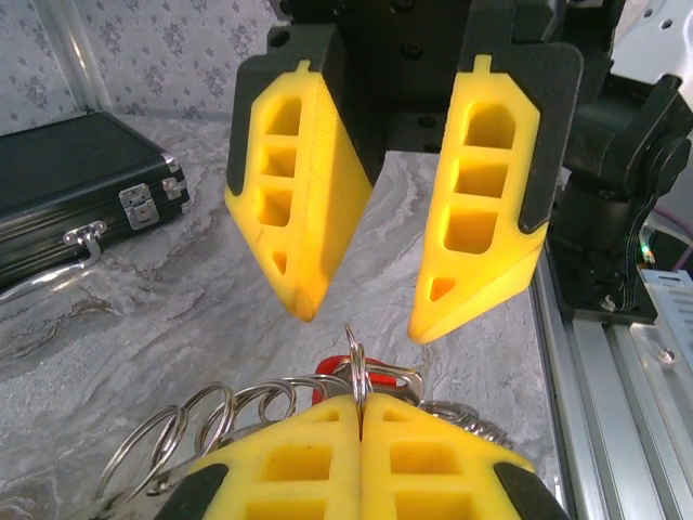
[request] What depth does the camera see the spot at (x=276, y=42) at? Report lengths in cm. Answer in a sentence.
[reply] Along the camera's viewing axis, the spot at (x=276, y=42) is 12 centimeters out.
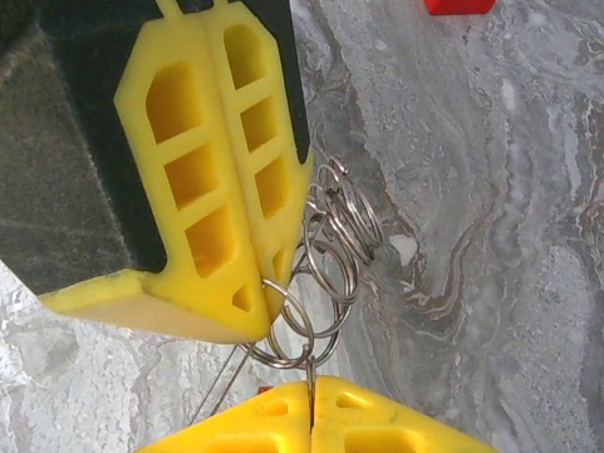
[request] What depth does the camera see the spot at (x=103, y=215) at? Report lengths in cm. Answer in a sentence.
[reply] Along the camera's viewing axis, the spot at (x=103, y=215) is 7 centimeters out.
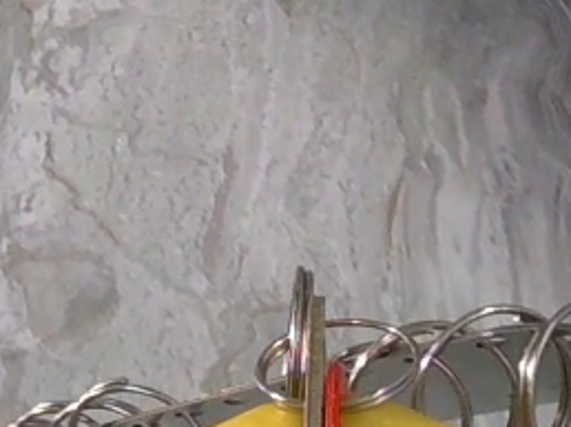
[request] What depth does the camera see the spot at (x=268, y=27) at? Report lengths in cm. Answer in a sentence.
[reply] Along the camera's viewing axis, the spot at (x=268, y=27) is 31 centimeters out.
